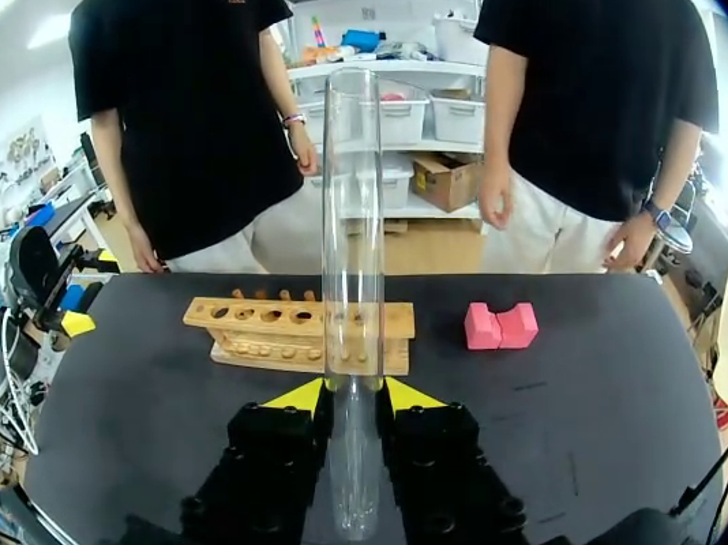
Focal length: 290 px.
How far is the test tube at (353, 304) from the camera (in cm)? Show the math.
Actual size: about 2.0 cm
Opposite edges: (325, 305), (382, 304)
Size in pixels = sqrt((382 - 325)^2 + (305 - 304)^2) = 57 px
Distance = focal length * actual size / size in pixels = 290 * 2.0 / 57 = 10.2 cm
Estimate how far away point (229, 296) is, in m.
0.398
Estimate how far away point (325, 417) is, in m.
0.091
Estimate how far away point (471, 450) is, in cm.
6.6
